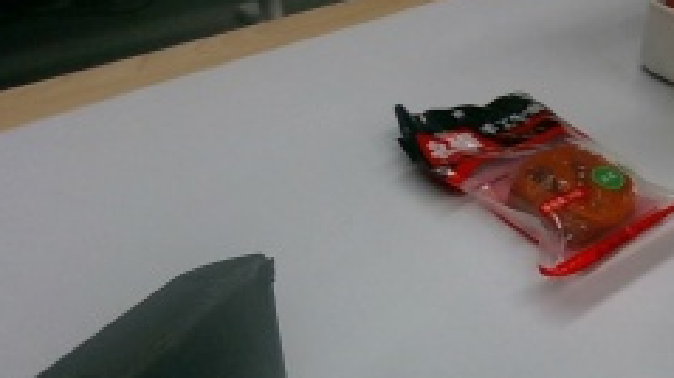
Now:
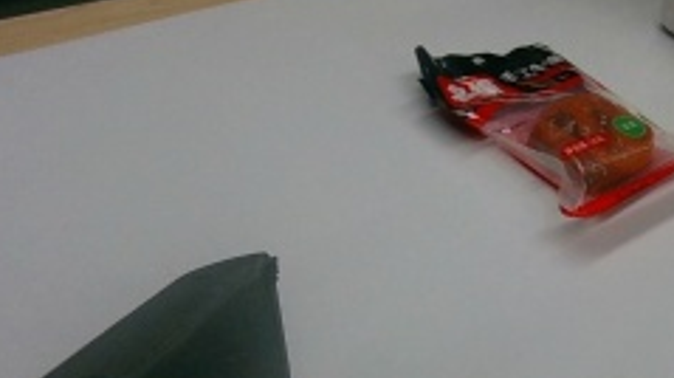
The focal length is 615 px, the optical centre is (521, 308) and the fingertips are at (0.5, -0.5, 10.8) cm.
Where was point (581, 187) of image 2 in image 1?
[561, 242]
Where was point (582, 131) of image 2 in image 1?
[560, 185]
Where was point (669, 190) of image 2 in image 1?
[652, 239]
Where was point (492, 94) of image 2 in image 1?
[471, 148]
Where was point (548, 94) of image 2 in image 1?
[527, 147]
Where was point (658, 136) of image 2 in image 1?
[638, 186]
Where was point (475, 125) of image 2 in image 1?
[454, 183]
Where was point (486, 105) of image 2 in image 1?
[465, 161]
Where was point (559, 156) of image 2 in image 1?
[537, 214]
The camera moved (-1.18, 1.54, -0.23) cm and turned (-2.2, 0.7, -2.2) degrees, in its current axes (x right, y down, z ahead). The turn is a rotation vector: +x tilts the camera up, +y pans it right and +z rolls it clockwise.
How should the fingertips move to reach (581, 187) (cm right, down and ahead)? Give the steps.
In image 1: (561, 242)
Lens distortion: small
Without the rotation = (561, 242) rotated by (2.2, -0.7, 2.2) degrees = (557, 220)
Shift in y = 220 - 187 = 33 px
Pixels from centre = 220 - 308 = -88 px
Depth = (focal length * move down - pixels from centre * move ahead) / shift = (615 * 1.54 - (-88) * (-0.23)) / 33 = (947.1 - 20.24) / 33 = 926.86 / 33 = 28.1 cm
Right of the camera = (x - centre x) * depth / focal length = (581 - 521) * 28.1 / 615 = 2.7 cm
Down from the camera = (y - centre y) * depth / focal length = (187 - 308) * 28.1 / 615 = -5.5 cm
From the fingertips = (right, down, depth) - fingertips = (2.7, -5.5, 28.1) - (0.5, -0.5, 10.8) = (2.2, -5.0, 17.3) cm
Would closing now pinch that exact spot? no
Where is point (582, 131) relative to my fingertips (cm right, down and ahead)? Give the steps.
In image 1: (560, 185)
Lens distortion: small
Without the rotation = (560, 185) rotated by (2.2, -0.7, 2.2) degrees = (558, 162)
Shift in y = 162 - 131 = 31 px
Pixels from centre = 162 - 308 = -146 px
Depth = (focal length * move down - pixels from centre * move ahead) / shift = (615 * 1.54 - (-146) * (-0.23)) / 31 = (947.1 - 33.58) / 31 = 913.52 / 31 = 29.5 cm
Right of the camera = (x - centre x) * depth / focal length = (582 - 521) * 29.5 / 615 = 2.9 cm
Down from the camera = (y - centre y) * depth / focal length = (131 - 308) * 29.5 / 615 = -8.5 cm
From the fingertips = (right, down, depth) - fingertips = (2.9, -8.5, 29.5) - (0.5, -0.5, 10.8) = (2.4, -8.0, 18.7) cm
Would closing now pinch that exact spot? no
